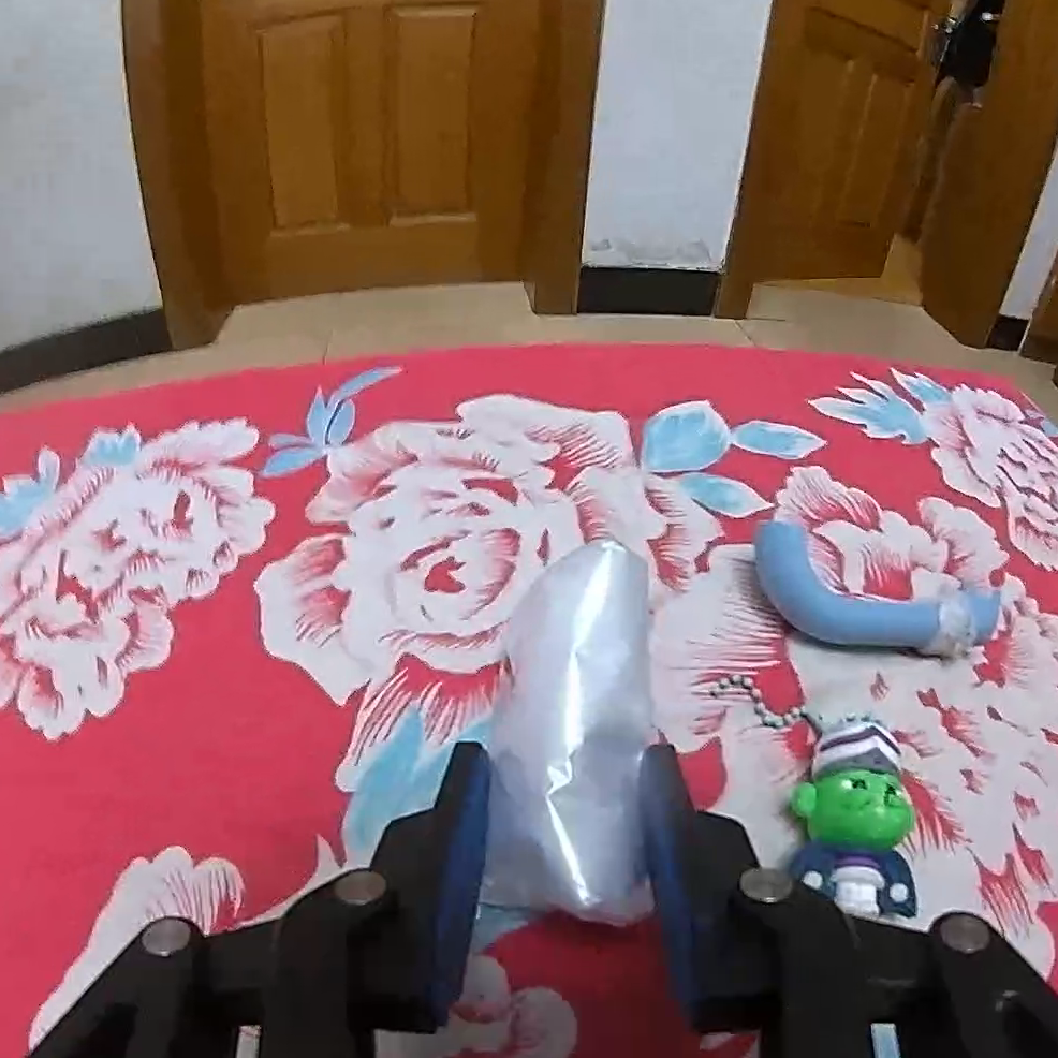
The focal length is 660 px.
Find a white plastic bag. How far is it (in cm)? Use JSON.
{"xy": [570, 734], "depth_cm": 10.8}
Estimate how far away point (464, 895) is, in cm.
8.6
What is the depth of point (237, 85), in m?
1.005
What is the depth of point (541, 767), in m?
0.105
